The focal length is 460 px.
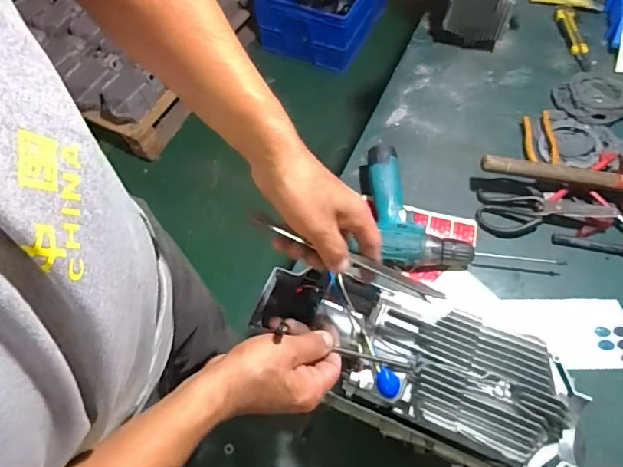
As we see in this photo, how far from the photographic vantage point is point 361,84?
177.7 cm

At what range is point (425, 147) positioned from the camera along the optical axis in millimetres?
840

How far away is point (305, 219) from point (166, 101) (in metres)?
1.411

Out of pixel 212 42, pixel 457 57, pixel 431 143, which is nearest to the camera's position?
pixel 212 42

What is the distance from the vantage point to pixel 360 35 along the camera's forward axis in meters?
1.833

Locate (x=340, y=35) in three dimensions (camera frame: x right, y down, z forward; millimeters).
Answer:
(114, -785, 1753)

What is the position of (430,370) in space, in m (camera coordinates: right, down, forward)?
(0.121, 0.137, 0.491)

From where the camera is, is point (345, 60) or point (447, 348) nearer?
point (447, 348)

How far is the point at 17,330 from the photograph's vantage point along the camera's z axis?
21.9cm

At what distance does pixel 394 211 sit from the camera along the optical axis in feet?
2.397

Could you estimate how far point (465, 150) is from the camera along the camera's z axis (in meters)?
0.826

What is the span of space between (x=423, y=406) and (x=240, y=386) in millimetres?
190

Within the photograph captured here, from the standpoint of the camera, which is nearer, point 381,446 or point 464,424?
point 464,424

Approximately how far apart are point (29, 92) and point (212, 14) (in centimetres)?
17.1

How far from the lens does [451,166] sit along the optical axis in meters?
0.816

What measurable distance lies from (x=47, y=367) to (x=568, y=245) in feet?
2.393

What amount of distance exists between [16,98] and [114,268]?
114mm

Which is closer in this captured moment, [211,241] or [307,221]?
[307,221]

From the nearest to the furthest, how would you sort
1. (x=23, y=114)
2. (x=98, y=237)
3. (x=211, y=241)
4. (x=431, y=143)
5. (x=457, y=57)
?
(x=23, y=114), (x=98, y=237), (x=431, y=143), (x=457, y=57), (x=211, y=241)

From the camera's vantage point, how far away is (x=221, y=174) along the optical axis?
1.719 metres

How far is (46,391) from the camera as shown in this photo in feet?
0.878

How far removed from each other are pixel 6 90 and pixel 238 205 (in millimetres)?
1486

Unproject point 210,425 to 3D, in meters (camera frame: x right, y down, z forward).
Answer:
(-0.083, 0.153, 0.398)
